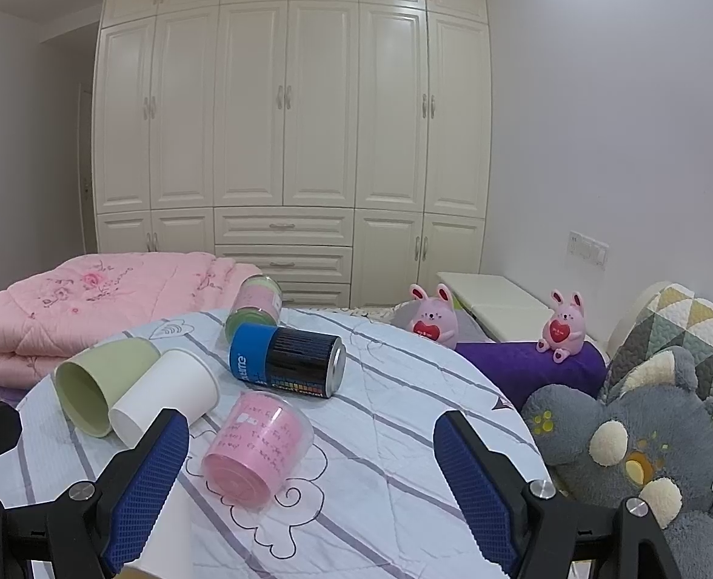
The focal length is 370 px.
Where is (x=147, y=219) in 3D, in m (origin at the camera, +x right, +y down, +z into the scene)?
(-1.206, -0.434, 1.922)

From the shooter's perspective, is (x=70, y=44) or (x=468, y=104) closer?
(x=468, y=104)

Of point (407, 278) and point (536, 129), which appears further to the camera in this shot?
point (407, 278)

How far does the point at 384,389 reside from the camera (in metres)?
0.391

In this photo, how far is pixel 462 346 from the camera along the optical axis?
80.5cm

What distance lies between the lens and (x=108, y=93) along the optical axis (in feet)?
5.412

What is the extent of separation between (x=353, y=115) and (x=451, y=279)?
101.3 cm

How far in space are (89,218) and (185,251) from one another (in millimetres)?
2003

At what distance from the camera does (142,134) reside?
1768 mm

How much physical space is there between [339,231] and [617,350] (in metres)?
1.583

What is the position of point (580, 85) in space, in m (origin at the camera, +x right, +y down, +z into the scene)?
(0.912, -0.816, 1.124)

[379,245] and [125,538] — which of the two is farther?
[379,245]

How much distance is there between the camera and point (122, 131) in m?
1.741

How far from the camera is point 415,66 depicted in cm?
183.0

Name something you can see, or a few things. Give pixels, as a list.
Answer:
- patterned cushion (710, 339)
- grey plush (650, 448)

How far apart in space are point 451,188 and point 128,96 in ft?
6.475

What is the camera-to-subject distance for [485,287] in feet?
5.483

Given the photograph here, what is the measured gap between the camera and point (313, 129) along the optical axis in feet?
6.218
